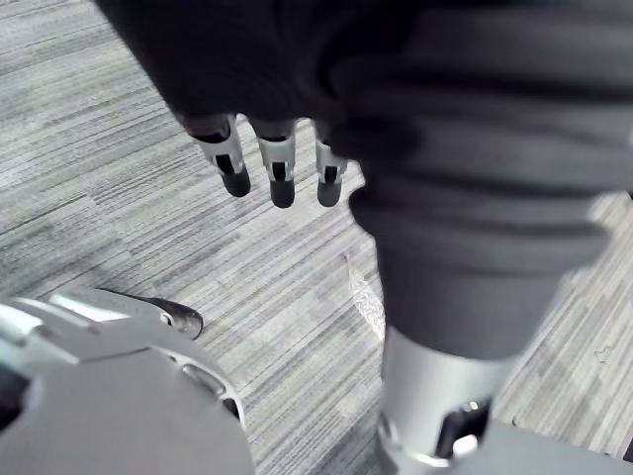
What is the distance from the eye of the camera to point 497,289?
40 millimetres

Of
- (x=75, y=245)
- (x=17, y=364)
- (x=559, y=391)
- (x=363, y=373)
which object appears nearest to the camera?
(x=17, y=364)

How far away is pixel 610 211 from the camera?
1010mm

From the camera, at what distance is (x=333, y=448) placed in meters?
0.576

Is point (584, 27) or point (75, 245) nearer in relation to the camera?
point (584, 27)

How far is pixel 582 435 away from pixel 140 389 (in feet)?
3.648

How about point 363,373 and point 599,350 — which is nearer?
point 363,373

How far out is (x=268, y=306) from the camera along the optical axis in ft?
1.907

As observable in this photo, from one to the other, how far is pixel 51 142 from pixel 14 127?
61 mm

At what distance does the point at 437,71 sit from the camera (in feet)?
0.128

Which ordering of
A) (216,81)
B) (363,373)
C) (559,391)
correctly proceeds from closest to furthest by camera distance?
(216,81)
(363,373)
(559,391)

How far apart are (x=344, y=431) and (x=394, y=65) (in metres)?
0.670

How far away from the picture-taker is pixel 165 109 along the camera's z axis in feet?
1.910

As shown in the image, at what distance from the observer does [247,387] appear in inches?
21.43

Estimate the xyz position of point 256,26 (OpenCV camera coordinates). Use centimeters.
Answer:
(-1.1, -3.6, 4.8)

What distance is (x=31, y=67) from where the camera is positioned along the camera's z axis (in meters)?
0.516

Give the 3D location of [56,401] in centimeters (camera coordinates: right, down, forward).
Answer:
(-8.5, 4.8, 9.4)

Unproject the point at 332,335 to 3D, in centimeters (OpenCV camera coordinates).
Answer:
(1.6, 18.0, 61.4)

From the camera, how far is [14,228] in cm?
47.2

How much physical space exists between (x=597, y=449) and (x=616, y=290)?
1.568 feet

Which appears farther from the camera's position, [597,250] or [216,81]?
[216,81]

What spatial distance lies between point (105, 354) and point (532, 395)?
945mm

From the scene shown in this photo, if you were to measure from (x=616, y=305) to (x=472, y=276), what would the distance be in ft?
4.200
